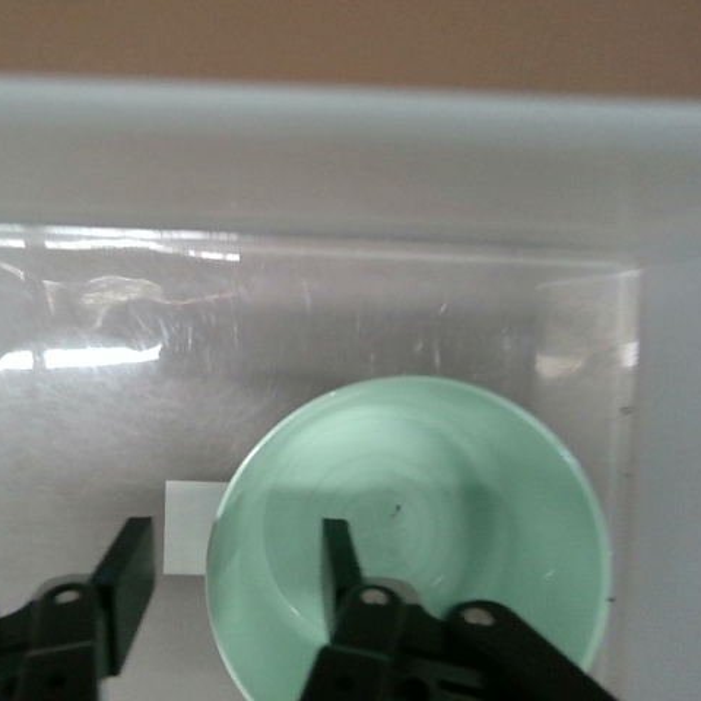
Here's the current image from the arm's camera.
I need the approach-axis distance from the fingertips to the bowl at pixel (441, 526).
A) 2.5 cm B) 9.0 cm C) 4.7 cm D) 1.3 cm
C)

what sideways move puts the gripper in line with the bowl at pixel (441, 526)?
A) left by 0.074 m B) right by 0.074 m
B)

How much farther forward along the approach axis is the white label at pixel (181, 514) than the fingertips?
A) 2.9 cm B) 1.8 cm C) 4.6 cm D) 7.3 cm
C)

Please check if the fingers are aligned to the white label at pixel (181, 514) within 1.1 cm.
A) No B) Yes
A)

